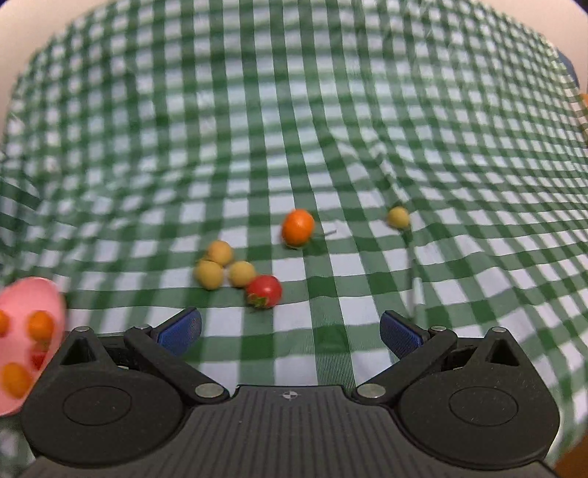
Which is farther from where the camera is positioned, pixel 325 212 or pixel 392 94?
pixel 392 94

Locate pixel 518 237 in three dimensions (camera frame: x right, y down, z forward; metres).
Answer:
(0.316, -0.012, 0.285)

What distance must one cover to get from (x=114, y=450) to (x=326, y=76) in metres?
0.598

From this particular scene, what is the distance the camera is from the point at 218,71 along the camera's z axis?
17.57 inches

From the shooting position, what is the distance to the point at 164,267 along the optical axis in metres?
0.283

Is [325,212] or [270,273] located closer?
[270,273]

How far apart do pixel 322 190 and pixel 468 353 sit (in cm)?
32.7

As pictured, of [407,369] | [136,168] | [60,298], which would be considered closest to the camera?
[407,369]

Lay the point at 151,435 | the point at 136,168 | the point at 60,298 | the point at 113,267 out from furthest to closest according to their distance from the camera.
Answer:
the point at 136,168
the point at 113,267
the point at 60,298
the point at 151,435

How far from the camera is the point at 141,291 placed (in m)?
0.257

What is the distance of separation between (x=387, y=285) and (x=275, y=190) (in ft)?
0.690

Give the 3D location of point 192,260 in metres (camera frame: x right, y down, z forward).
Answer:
(-0.109, 0.015, 0.290)

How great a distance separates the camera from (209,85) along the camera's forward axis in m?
0.453

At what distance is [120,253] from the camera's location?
304 mm

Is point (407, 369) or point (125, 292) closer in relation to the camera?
point (407, 369)

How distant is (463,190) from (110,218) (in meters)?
0.560

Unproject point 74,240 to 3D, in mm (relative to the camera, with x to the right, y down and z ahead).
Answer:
(-329, -8, 322)

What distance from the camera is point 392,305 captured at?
0.756 ft

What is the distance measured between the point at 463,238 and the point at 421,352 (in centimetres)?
27.9

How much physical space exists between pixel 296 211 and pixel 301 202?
0.225ft

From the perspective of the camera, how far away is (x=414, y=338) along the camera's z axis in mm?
92

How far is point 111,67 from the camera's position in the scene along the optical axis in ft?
1.264

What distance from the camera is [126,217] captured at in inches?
14.04
